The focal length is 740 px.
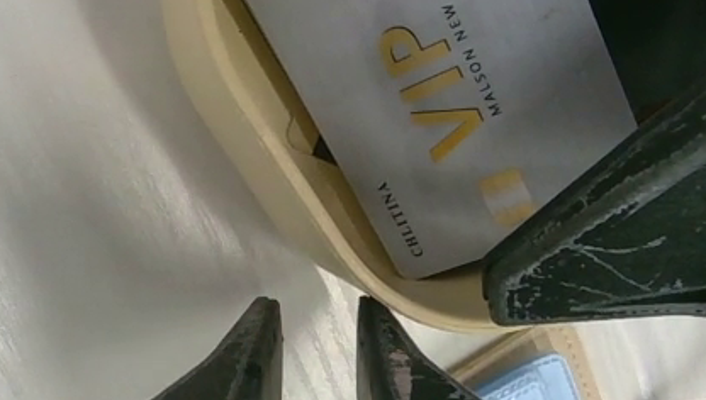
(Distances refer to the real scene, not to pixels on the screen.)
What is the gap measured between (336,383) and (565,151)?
72mm

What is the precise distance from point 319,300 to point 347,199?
0.088 ft

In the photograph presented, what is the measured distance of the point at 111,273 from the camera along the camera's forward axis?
143 millimetres

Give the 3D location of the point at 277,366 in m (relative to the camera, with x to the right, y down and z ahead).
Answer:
(-0.014, 0.030, 0.130)

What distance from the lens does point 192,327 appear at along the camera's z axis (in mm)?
151

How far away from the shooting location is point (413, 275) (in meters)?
0.148

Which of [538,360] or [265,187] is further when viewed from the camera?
[538,360]

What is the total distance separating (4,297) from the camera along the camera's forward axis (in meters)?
0.136

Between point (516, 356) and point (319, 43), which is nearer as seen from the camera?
point (319, 43)

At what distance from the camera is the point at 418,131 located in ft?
0.456

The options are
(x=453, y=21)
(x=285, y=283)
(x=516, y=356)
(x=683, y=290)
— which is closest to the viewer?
(x=683, y=290)

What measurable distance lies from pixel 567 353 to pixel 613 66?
0.079 meters

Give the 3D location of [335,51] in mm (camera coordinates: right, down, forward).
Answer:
(-3, -27, 136)

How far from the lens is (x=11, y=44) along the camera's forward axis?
13.3 centimetres

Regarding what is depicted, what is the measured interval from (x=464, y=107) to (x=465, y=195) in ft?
0.057

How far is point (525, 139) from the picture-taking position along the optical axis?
137 millimetres

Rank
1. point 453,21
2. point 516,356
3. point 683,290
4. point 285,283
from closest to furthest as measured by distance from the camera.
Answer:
point 683,290 < point 453,21 < point 285,283 < point 516,356

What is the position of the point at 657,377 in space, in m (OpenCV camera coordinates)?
(0.084, 0.049, 0.204)

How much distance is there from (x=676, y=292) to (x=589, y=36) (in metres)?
0.046

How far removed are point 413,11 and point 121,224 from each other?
0.069 m

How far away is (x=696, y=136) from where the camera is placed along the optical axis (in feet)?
0.302

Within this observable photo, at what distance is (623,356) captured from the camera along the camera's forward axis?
0.198 meters

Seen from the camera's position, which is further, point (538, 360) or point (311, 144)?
point (538, 360)
